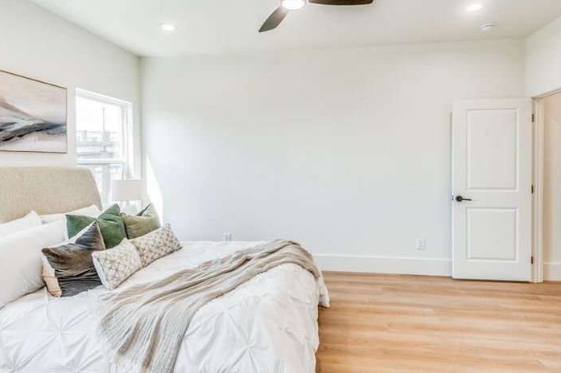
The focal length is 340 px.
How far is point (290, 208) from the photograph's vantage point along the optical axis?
4.13 meters

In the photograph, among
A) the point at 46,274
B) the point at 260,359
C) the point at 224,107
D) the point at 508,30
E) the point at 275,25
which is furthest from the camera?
the point at 224,107

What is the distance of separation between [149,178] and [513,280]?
4444 mm

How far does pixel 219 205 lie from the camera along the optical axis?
4291 millimetres

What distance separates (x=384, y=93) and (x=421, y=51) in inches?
23.7

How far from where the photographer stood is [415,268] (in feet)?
12.6

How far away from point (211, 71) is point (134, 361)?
347 cm

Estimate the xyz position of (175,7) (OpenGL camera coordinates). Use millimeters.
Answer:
(-893, 1529, -2914)

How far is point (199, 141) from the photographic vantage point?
14.1 feet

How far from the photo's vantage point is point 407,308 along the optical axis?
294cm

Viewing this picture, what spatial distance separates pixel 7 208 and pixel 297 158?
272 centimetres

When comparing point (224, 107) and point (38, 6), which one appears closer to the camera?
point (38, 6)

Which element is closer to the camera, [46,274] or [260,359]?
[260,359]

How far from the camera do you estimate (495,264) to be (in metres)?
3.56

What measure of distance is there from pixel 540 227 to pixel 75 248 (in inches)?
167

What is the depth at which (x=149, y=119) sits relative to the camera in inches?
173

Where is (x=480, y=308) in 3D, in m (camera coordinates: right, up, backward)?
(1.78, -1.08, -2.92)

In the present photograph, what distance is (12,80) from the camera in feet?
8.81

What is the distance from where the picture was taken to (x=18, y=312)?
176 cm

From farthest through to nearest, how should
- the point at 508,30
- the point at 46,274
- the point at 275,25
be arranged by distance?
the point at 508,30 → the point at 275,25 → the point at 46,274

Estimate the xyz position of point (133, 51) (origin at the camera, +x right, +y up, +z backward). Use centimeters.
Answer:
(-176, 162, -413)

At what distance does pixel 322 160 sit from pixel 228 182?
1.20m

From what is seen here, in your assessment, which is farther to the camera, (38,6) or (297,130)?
(297,130)
